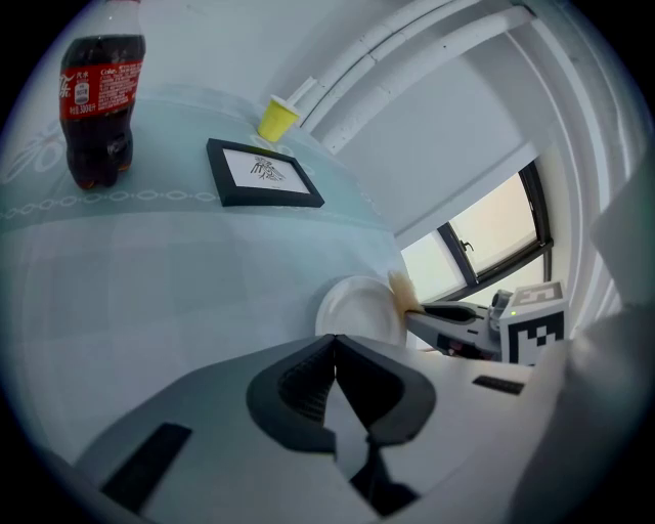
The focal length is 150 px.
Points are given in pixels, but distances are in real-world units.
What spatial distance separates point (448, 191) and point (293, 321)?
910 mm

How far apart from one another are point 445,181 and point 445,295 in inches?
47.20

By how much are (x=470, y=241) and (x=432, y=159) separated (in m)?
0.868

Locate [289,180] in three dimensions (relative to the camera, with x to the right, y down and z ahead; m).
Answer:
(-0.058, -0.121, 0.210)

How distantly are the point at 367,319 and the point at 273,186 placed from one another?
207 millimetres

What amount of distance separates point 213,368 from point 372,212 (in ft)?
1.559

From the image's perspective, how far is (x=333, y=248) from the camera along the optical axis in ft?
0.716

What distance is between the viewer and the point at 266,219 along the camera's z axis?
0.526 feet

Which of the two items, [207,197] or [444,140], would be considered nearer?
[207,197]

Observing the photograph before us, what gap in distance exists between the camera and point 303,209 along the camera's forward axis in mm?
215

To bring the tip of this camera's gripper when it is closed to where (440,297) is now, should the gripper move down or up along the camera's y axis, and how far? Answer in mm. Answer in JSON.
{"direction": "down", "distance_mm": 307}

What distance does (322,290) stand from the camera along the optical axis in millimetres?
167

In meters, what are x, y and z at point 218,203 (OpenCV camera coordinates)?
(-0.107, -0.058, 0.127)

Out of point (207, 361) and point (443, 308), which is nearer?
point (207, 361)

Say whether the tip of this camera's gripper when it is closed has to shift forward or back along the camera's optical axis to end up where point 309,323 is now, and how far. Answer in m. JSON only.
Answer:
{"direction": "forward", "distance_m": 0.026}

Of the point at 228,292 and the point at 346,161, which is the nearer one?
the point at 228,292

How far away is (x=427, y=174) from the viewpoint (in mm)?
616

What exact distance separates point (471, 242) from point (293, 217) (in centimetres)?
147.3

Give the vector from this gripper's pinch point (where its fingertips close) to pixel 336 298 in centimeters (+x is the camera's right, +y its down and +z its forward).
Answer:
(0.0, -1.7, 4.4)

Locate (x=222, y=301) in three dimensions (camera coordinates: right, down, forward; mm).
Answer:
(-76, 28, 96)

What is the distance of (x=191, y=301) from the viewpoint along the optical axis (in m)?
0.082

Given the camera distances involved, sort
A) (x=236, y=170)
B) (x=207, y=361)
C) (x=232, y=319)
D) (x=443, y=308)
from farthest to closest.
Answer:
(x=443, y=308), (x=236, y=170), (x=232, y=319), (x=207, y=361)

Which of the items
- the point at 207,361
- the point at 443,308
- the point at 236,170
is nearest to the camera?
the point at 207,361

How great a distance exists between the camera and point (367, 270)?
10.02 inches

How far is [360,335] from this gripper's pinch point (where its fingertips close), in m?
0.068

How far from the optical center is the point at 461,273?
1144 mm

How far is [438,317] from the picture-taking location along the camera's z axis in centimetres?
16.5
